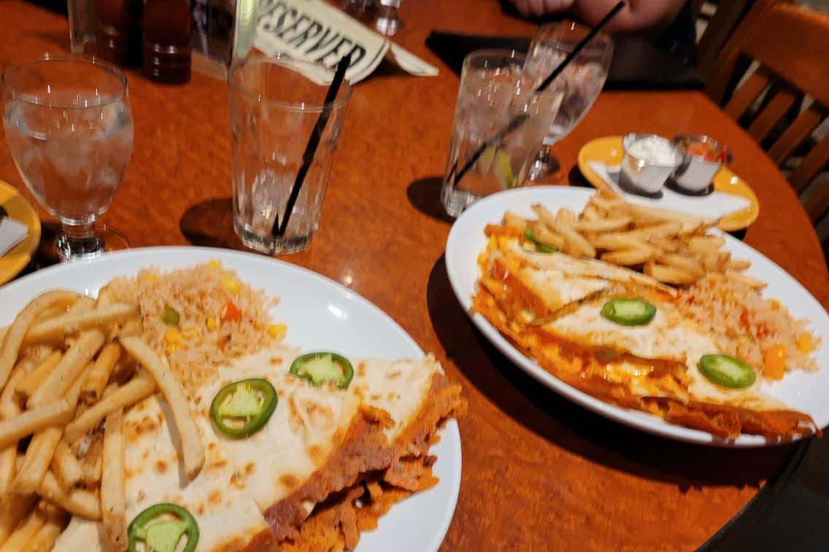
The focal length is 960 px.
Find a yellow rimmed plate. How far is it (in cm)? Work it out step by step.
Pixel: (720, 181)
Endpoints: (580, 149), (758, 208)
Span in pixels = √((758 − 580)² + (208 − 149)²) = 188 px
Physical span ≈ 17.9 cm
Distance from the camera = focal length × physical span / span in pixels = 960 × 17.9 / 188 = 91.4 cm
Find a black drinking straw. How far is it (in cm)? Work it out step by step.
Pixel: (541, 88)
Endpoints: (453, 186), (623, 2)
Span in pixels = √((623 − 453)² + (186 − 2)²) = 251 px
Physical span ≈ 20.6 cm
Distance from the camera = focal length × physical span / span in pixels = 960 × 20.6 / 251 = 78.8 cm
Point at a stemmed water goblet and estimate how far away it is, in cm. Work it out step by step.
Pixel: (71, 143)
Endpoints: (55, 58), (90, 257)
Span in pixels = √((90 − 55)² + (257 − 58)²) = 202 px
Physical span ≈ 13.6 cm
Distance from the camera = focal length × physical span / span in pixels = 960 × 13.6 / 202 = 64.6 cm
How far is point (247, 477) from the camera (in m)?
0.53
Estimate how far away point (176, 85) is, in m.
0.91
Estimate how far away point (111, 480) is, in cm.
50.3
